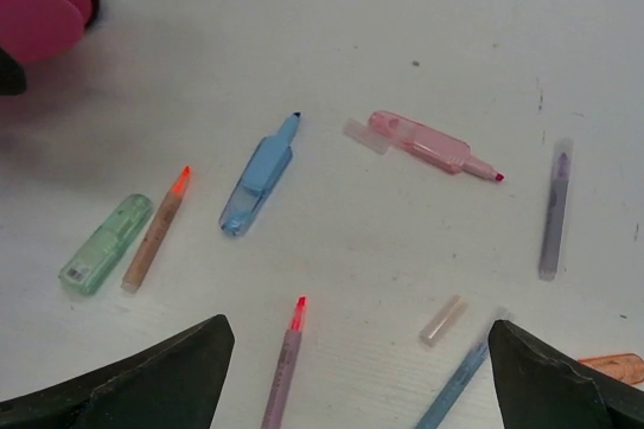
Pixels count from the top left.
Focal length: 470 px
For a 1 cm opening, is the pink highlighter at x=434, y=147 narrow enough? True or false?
false

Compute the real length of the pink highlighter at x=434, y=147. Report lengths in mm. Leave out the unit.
116

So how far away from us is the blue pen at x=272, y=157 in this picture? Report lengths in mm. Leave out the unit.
359

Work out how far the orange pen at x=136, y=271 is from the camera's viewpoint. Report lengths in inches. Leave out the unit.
13.2

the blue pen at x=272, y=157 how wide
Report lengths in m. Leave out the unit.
0.025

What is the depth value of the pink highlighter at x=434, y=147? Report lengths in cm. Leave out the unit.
36.4

